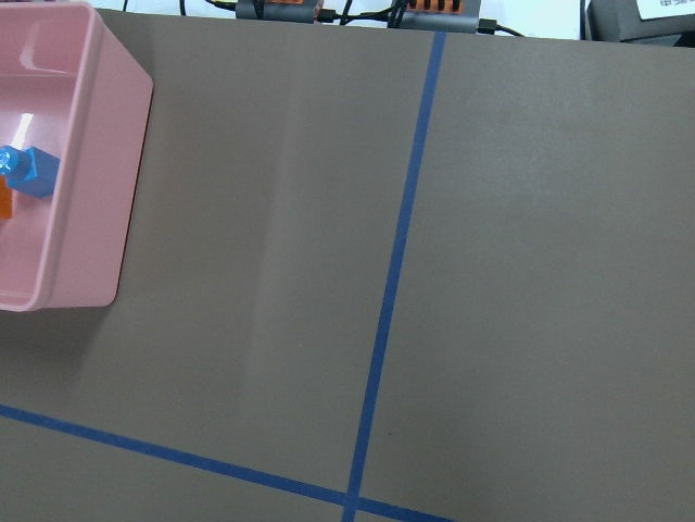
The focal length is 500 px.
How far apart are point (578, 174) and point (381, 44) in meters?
0.205

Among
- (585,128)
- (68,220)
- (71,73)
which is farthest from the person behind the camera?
(71,73)

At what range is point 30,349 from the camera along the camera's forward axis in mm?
465

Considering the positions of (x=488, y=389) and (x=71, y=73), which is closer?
(x=488, y=389)

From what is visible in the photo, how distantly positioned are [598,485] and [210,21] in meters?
0.522

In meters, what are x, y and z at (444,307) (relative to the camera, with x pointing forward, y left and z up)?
(0.407, -0.078, -0.039)

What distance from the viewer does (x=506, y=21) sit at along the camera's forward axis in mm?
542

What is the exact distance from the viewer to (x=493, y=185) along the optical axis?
41.5cm

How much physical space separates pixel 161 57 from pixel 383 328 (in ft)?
1.112

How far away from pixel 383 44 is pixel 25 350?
43.3cm

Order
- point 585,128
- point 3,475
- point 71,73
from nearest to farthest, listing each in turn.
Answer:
point 585,128 → point 3,475 → point 71,73

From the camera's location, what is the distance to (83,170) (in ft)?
1.283

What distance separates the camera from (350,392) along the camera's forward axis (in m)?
0.409

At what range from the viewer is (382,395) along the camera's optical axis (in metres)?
0.405

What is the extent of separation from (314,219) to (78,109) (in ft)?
0.655

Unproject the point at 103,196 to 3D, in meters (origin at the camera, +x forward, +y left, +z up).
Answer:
(0.422, 0.206, 0.053)

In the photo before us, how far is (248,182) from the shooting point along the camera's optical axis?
45.3cm

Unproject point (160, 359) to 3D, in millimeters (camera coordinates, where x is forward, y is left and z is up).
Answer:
(442, 166, -88)

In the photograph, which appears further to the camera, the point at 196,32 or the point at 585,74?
the point at 196,32

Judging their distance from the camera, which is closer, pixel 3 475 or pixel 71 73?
pixel 3 475

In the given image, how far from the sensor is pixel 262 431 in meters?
0.417

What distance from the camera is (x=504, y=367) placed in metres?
0.392

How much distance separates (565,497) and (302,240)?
285 mm
